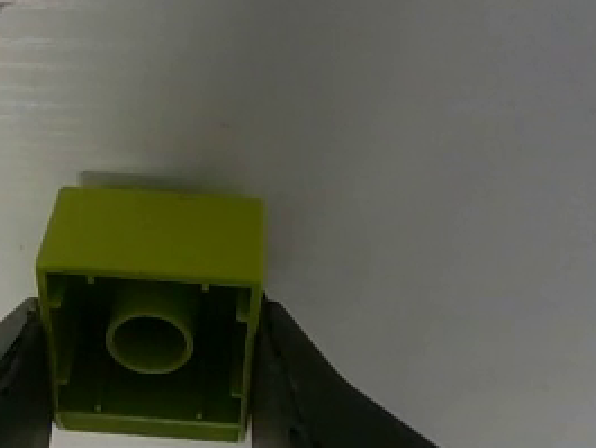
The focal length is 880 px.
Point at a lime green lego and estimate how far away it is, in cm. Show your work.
Pixel: (149, 275)
Opposite edges: (40, 304), (258, 320)
Span in pixels = √((258 - 40)² + (320 - 304)²) = 219 px
Actual span ≈ 3.1 cm
Distance from the camera = focal length × actual span / span in pixels = 880 × 3.1 / 219 = 12.5 cm
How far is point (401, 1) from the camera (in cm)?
11.9
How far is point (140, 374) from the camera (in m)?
0.142
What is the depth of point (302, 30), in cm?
12.3
